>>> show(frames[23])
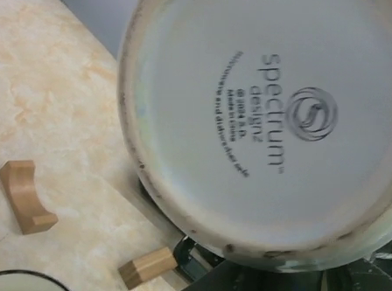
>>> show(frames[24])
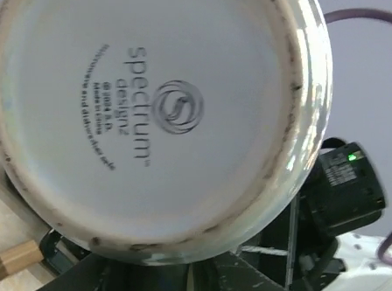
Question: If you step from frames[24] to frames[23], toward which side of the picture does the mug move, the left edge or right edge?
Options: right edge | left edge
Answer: right edge

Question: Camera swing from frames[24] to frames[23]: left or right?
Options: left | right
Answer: left

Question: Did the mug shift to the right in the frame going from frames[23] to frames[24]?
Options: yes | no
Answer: no

